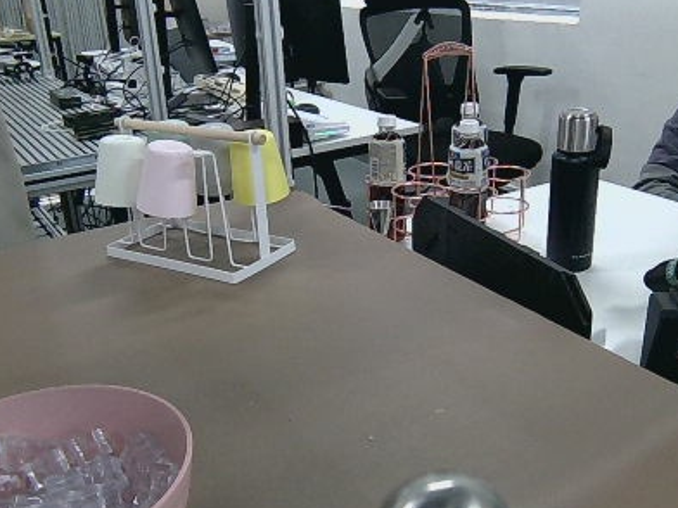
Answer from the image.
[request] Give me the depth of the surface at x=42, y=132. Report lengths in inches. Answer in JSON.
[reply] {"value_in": 78.7}
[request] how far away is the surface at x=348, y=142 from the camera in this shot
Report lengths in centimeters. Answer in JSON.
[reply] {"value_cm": 211.3}
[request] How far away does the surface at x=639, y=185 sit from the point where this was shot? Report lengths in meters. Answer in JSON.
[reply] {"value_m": 1.757}
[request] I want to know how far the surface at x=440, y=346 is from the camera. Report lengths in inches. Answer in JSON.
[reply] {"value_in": 32.2}
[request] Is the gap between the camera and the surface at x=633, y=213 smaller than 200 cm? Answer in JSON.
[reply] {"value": true}
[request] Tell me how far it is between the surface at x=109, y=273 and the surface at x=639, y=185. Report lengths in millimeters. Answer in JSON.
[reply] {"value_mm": 1207}
